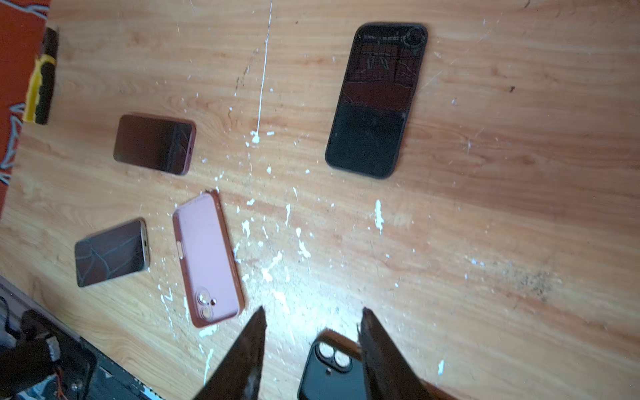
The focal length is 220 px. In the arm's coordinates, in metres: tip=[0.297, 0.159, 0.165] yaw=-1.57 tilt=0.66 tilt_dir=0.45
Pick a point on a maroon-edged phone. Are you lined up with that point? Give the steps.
Maroon-edged phone: at (154, 144)
Spot straight below the gripper: (355, 260)
Error right in the picture ≈ -0.285 m
Error up in the picture ≈ 0.146 m
Picture right, in the arm's axes = (cos(yaw), sin(yaw)) = (cos(-1.57), sin(-1.57)) = (0.001, -1.000)
Picture up, in the arm's axes = (-sin(yaw), cos(yaw)) = (1.000, 0.001)
Move = error right * picture right + error up * picture up = -0.285 * (0.001, -1.000) + 0.146 * (1.000, 0.001) = (0.146, 0.285) m
Goal = tip + move = (0.297, 0.159) + (0.146, 0.285) = (0.443, 0.444) m
Distance to move = sqrt(0.146^2 + 0.285^2) = 0.320 m
Lined up (within 0.02 m)? 0.320 >= 0.02, so no
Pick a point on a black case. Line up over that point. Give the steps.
Black case: at (329, 374)
Spot straight below the gripper: (355, 260)
Error right in the picture ≈ -0.029 m
Error up in the picture ≈ -0.108 m
Picture right, in the arm's axes = (cos(yaw), sin(yaw)) = (cos(-1.57), sin(-1.57)) = (0.001, -1.000)
Picture up, in the arm's axes = (-sin(yaw), cos(yaw)) = (1.000, 0.001)
Move = error right * picture right + error up * picture up = -0.029 * (0.001, -1.000) + (-0.108) * (1.000, 0.001) = (-0.108, 0.029) m
Goal = tip + move = (0.297, 0.159) + (-0.108, 0.029) = (0.189, 0.188) m
Distance to move = sqrt((-0.108)^2 + 0.029^2) = 0.112 m
Lined up before moving (within 0.02 m)? 0.112 >= 0.02, so no
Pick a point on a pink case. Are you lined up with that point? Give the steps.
Pink case: at (207, 257)
Spot straight below the gripper: (355, 260)
Error right in the picture ≈ -0.189 m
Error up in the picture ≈ -0.003 m
Picture right, in the arm's axes = (cos(yaw), sin(yaw)) = (cos(-1.57), sin(-1.57)) = (0.001, -1.000)
Picture up, in the arm's axes = (-sin(yaw), cos(yaw)) = (1.000, 0.001)
Move = error right * picture right + error up * picture up = -0.189 * (0.001, -1.000) + (-0.003) * (1.000, 0.001) = (-0.003, 0.189) m
Goal = tip + move = (0.297, 0.159) + (-0.003, 0.189) = (0.294, 0.348) m
Distance to move = sqrt((-0.003)^2 + 0.189^2) = 0.189 m
Lined up (within 0.02 m)? 0.189 >= 0.02, so no
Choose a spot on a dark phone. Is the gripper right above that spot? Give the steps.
Dark phone: at (377, 100)
Spot straight below the gripper: (355, 260)
Error right in the picture ≈ 0.029 m
Error up in the picture ≈ 0.157 m
Picture right, in the arm's axes = (cos(yaw), sin(yaw)) = (cos(-1.57), sin(-1.57)) = (0.001, -1.000)
Picture up, in the arm's axes = (-sin(yaw), cos(yaw)) = (1.000, 0.001)
Move = error right * picture right + error up * picture up = 0.029 * (0.001, -1.000) + 0.157 * (1.000, 0.001) = (0.157, -0.029) m
Goal = tip + move = (0.297, 0.159) + (0.157, -0.029) = (0.454, 0.130) m
Distance to move = sqrt(0.157^2 + (-0.029)^2) = 0.160 m
Lined up (within 0.02 m)? 0.160 >= 0.02, so no
